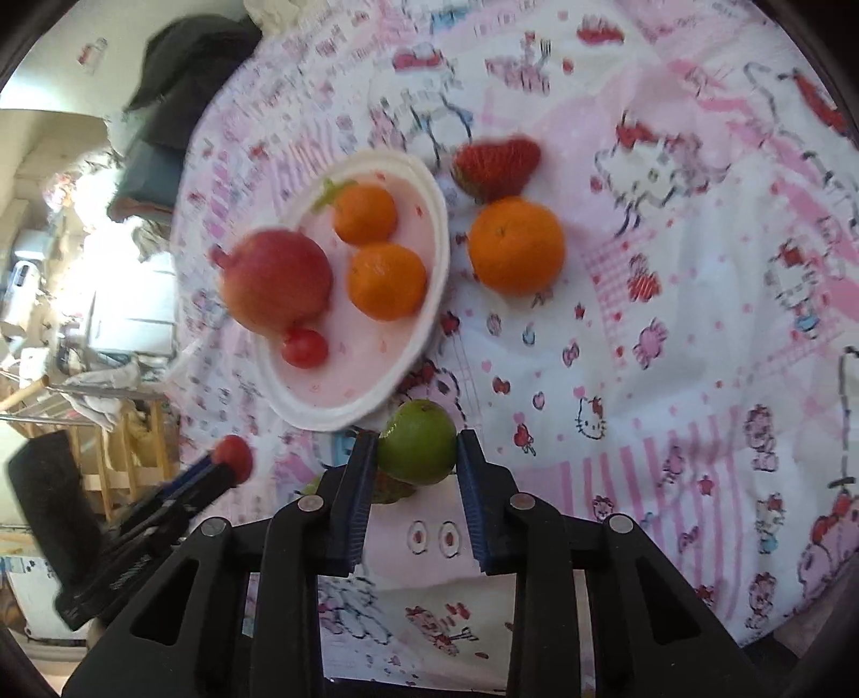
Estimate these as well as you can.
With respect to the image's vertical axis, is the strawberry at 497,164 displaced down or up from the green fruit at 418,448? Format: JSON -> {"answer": "up"}
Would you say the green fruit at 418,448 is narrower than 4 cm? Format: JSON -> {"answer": true}
